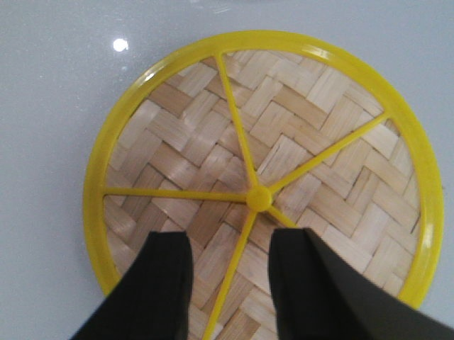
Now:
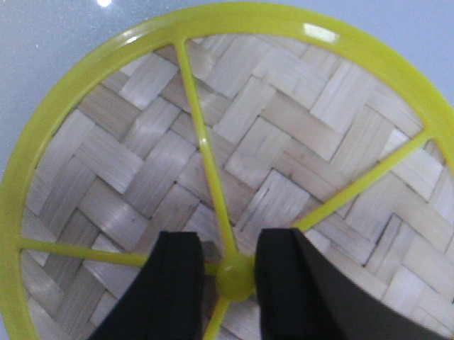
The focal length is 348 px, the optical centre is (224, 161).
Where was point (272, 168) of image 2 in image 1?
[281, 133]
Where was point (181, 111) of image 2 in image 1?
[219, 98]
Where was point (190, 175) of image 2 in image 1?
[226, 138]
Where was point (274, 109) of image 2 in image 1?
[282, 97]
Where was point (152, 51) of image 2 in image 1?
[199, 61]
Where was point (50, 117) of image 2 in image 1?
[129, 104]
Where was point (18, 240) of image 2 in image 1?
[103, 188]
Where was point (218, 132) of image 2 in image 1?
[245, 110]
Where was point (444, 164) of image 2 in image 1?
[399, 135]
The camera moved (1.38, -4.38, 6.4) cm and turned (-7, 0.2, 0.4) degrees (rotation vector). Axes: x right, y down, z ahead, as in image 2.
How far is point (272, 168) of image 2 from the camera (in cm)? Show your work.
In image 1: (281, 133)
Lens distortion: small
Without the rotation = (281, 133) rotated by (7, -0.2, -0.4) degrees = (280, 89)
Shift in y = 89 - 168 = -79 px
Pixels from centre = 89 - 161 = -72 px
Depth = (focal length * move down - pixels from centre * move ahead) / shift = (348 * (-4.38) - (-72) * 6.4) / (-79) = (-1524.24 - (-460.8)) / (-79) = -1063.44 / (-79) = 13.5 cm
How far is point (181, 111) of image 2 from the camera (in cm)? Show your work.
In image 1: (219, 98)
Lens distortion: small
Without the rotation = (219, 98) rotated by (7, -0.2, -0.4) degrees = (217, 53)
Shift in y = 53 - 111 = -58 px
Pixels from centre = 53 - 161 = -108 px
Depth = (focal length * move down - pixels from centre * move ahead) / shift = (348 * (-4.38) - (-108) * 6.4) / (-58) = (-1524.24 - (-691.2)) / (-58) = -833.04 / (-58) = 14.4 cm
